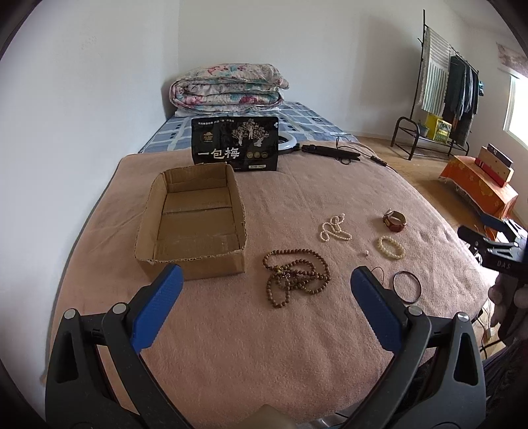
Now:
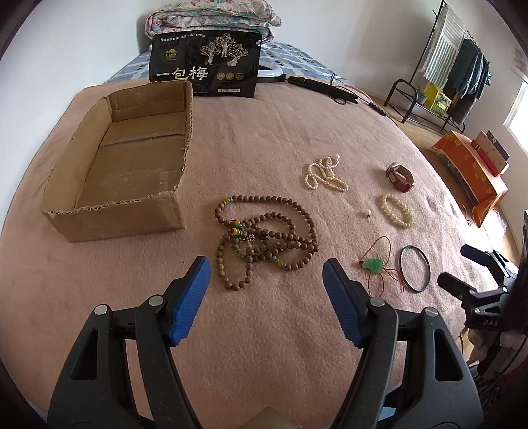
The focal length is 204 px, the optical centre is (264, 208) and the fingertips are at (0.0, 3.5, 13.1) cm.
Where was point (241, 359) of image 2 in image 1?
[284, 349]
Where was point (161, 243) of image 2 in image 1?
[228, 282]
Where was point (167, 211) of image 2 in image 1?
[237, 262]
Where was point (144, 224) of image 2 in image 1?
[221, 270]
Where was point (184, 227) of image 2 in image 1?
[244, 271]
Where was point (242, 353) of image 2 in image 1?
[285, 346]
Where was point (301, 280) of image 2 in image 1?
[321, 300]
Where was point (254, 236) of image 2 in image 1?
[289, 274]
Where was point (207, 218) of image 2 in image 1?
[257, 265]
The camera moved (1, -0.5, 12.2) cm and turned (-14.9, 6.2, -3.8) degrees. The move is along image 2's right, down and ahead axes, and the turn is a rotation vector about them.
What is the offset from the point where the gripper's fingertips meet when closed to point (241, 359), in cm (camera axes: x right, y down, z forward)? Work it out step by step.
Same point in image 1: (284, 349)
Lens distortion: large, but it has little effect on this depth
Corrected for the turn = (284, 349) rotated by (14.9, -6.2, 3.8) degrees = (254, 281)
Shift in y = 281 - 359 = -78 px
Pixels from centre = 281 - 208 = 73 px
Depth = (focal length * move down - pixels from centre * move ahead) / shift = (204 * (-0.5) - 73 * 12.2) / (-78) = (-102 - 890.6) / (-78) = -992.6 / (-78) = 12.7 cm
Right of the camera ≈ -1.9 cm
Down from the camera ≈ 11.9 cm
From the fingertips = (right, down, depth) - fingertips = (-1.9, 11.9, 12.7) - (0.0, 3.5, 13.1) = (-1.9, 8.4, -0.4) cm
Between the fingers? no
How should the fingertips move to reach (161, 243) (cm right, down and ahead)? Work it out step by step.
Same point in image 1: (228, 282)
Lens distortion: too large to triangulate
Depth by eye ≈ 18.3 cm
Right of the camera ≈ -10.3 cm
Down from the camera ≈ 3.6 cm
From the fingertips = (right, down, depth) - fingertips = (-10.3, 3.6, 18.3) - (0.0, 3.5, 13.1) = (-10.3, 0.1, 5.2) cm
Between the fingers? no
